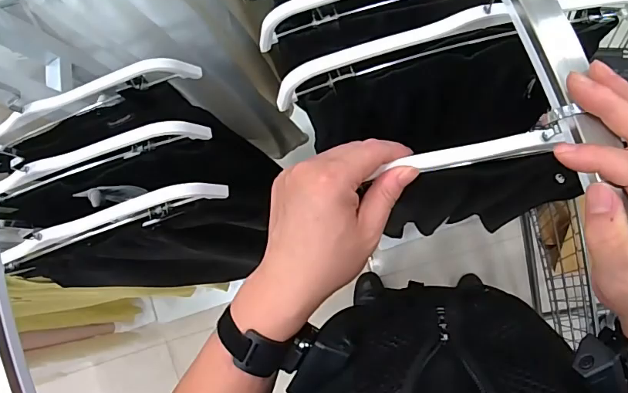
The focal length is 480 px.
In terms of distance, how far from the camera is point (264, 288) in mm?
343

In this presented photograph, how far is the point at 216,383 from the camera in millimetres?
350

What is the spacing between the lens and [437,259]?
1443 millimetres

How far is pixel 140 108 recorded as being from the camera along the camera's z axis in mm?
500

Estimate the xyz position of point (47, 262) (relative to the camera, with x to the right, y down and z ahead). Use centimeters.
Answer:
(-32.9, 6.2, 51.0)

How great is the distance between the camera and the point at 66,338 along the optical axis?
1117 millimetres

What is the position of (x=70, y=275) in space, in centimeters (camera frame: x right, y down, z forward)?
(-32.7, 8.7, 56.4)

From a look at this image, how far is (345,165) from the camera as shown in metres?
0.326

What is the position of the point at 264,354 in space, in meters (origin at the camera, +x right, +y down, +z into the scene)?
(-0.039, 0.117, 0.344)

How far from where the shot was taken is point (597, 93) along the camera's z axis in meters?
0.215

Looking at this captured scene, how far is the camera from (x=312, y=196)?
1.060ft

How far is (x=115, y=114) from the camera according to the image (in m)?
0.499

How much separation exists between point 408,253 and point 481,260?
24.1cm

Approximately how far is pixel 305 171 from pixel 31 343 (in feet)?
3.428
